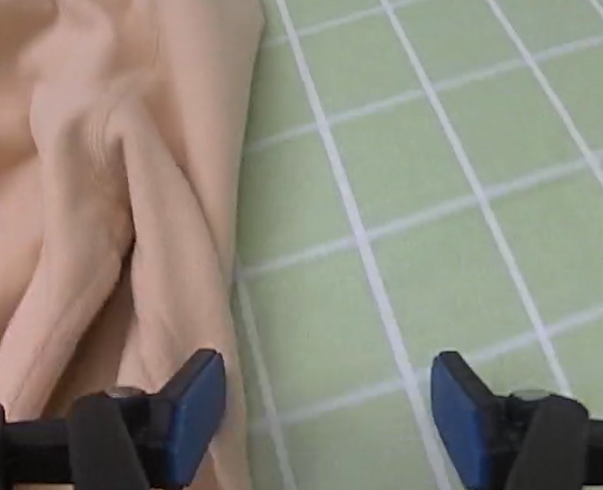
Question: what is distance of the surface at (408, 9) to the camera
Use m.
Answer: 0.24 m.

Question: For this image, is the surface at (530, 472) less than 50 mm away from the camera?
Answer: No.

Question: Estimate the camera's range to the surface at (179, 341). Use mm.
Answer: 174 mm.

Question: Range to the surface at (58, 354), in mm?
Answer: 180 mm.

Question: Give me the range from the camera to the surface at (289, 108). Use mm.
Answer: 230 mm.

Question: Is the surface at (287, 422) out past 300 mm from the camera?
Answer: No.

